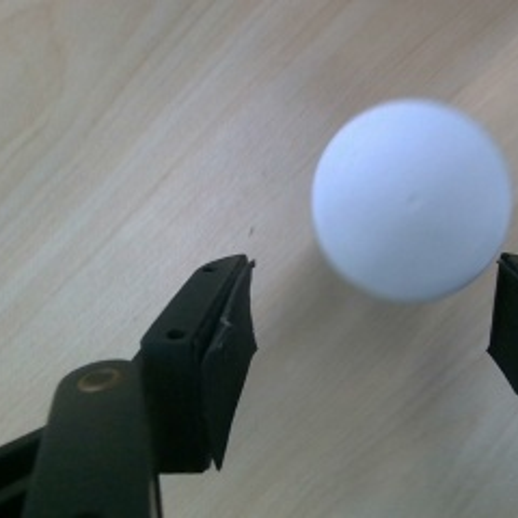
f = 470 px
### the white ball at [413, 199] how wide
1.6 in

